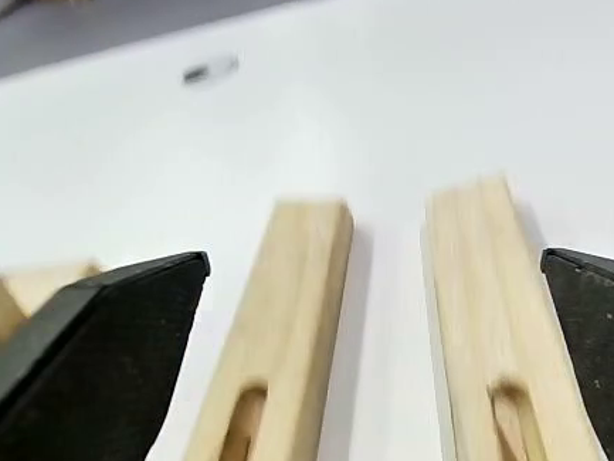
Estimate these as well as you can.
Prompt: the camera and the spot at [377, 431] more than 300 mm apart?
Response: No

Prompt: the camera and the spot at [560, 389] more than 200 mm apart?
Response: No

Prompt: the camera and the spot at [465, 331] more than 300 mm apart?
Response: No

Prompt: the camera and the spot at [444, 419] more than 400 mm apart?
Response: No

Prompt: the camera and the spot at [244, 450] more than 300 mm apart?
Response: No

